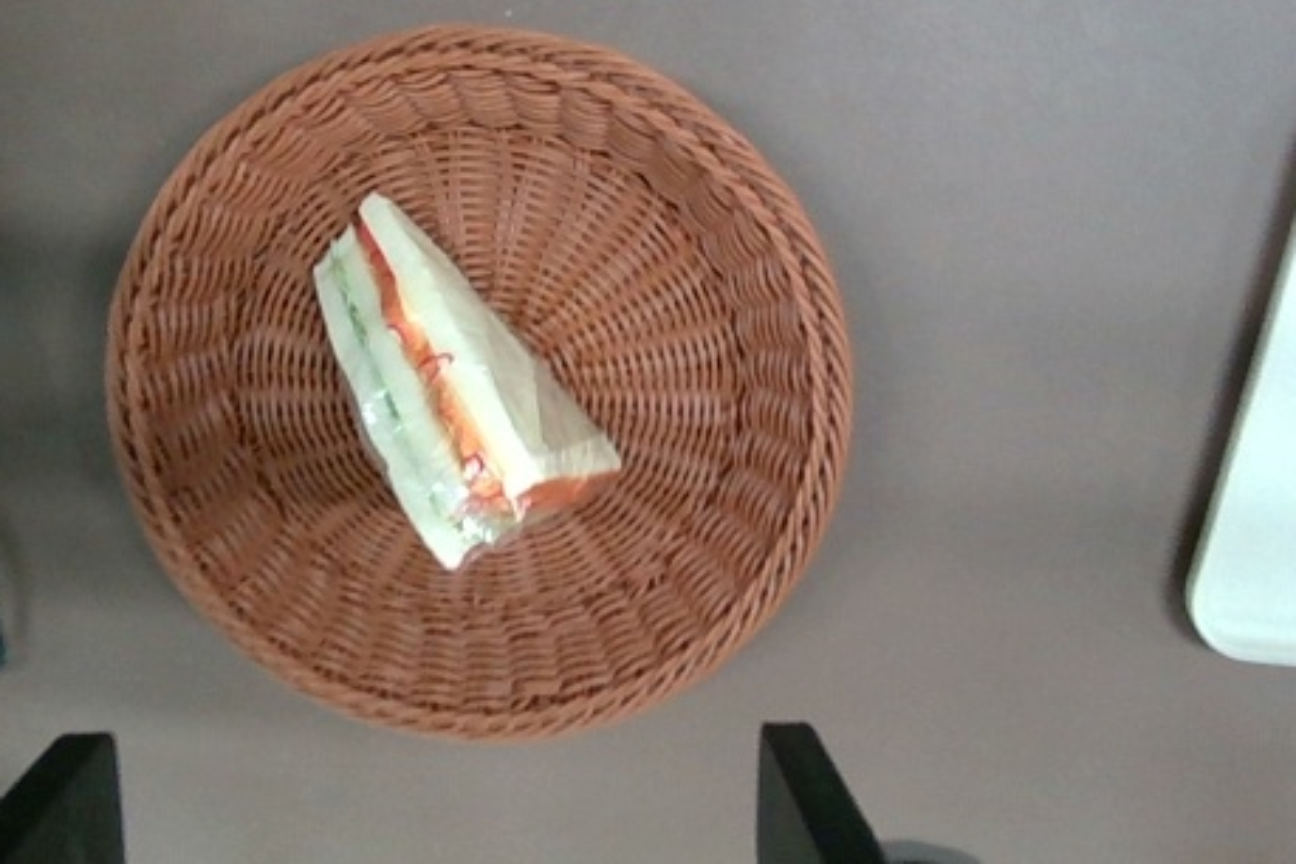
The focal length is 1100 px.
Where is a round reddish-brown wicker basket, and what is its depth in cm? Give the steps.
Pixel: (608, 213)
Edges: (108, 356), (849, 409)
Apparent size = √((849 - 108)² + (409 - 356)²) = 743 px
True size ≈ 28.9 cm
Distance = focal length × true size / apparent size = 1100 × 28.9 / 743 = 42.8 cm
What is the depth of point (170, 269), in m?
0.422
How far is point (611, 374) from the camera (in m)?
0.463
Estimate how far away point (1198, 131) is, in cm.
45.0
